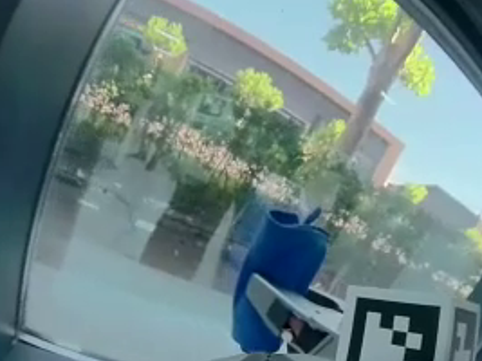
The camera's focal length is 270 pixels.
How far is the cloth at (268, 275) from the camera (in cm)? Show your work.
Physical size ≈ 7.2 cm
Edge pixels: (242, 264), (308, 292)
Size in pixels = √((308 − 242)² + (292 − 264)²) = 72 px
Depth = focal length × physical size ÷ size in pixels = 270 × 7.2 ÷ 72 = 27.0 cm
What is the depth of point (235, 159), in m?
0.317
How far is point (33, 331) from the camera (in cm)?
31.6
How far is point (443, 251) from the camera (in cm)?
48.1
